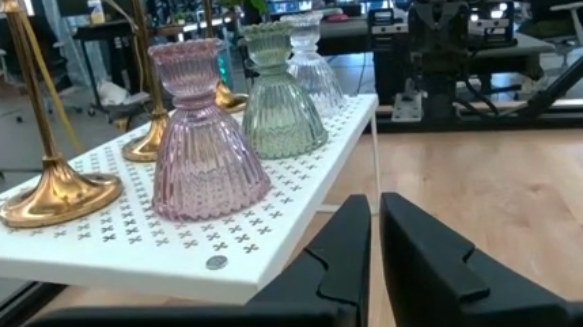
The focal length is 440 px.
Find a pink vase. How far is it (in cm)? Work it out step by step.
Pixel: (211, 177)
Opposite edges: (206, 39), (212, 216)
Span in pixels = sqrt((212 - 206)**2 + (216 - 39)**2) = 177 px
True span ~ 9.3 cm
Depth = focal length * true span / span in pixels = 440 * 9.3 / 177 = 23.1 cm
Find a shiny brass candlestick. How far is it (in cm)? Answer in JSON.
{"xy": [69, 194], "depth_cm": 25.3}
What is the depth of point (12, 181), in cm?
309.2
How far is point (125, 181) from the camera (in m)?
0.297
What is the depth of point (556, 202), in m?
0.483
